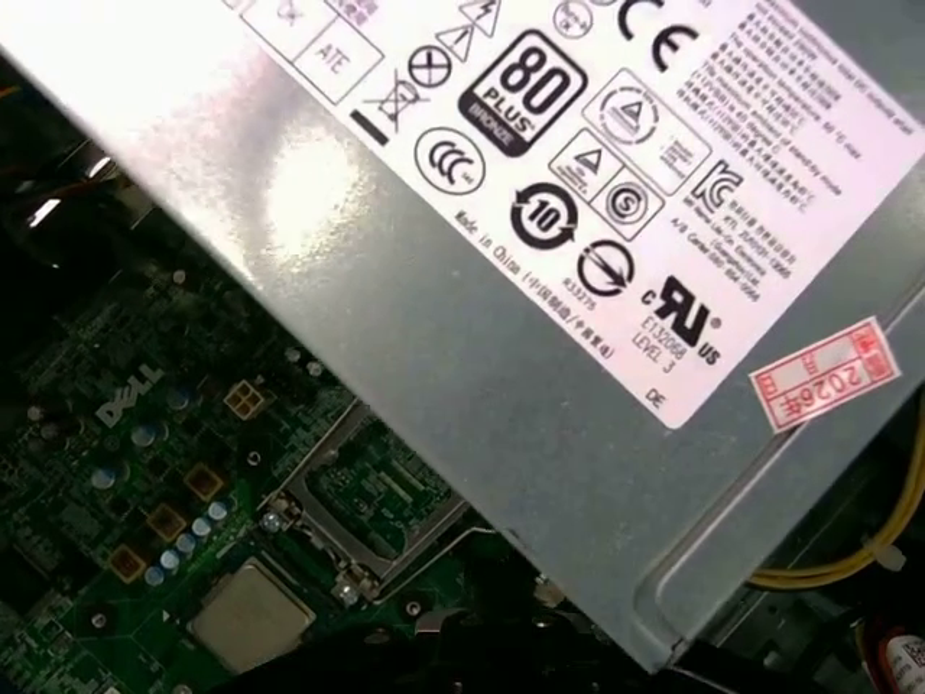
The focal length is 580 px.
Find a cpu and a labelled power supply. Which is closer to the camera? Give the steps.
Cpu: pixel (249, 615), depth ≈ 19.0 cm
Labelled power supply: pixel (506, 289), depth ≈ 5.8 cm
Compare the depths: 5.8 < 19.0
Closer to the camera: labelled power supply
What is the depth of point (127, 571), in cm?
18.7
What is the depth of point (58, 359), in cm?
19.5
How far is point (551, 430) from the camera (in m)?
0.058
